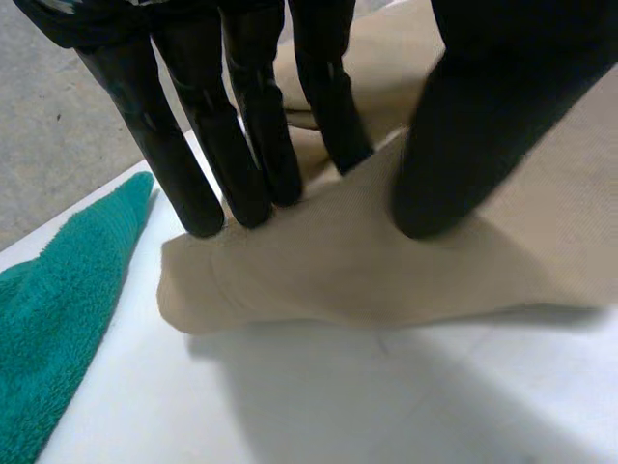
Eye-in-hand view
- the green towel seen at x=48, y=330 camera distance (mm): 194
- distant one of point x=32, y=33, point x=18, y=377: point x=32, y=33
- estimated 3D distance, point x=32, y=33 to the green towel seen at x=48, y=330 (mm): 431
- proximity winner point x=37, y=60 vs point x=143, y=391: point x=143, y=391
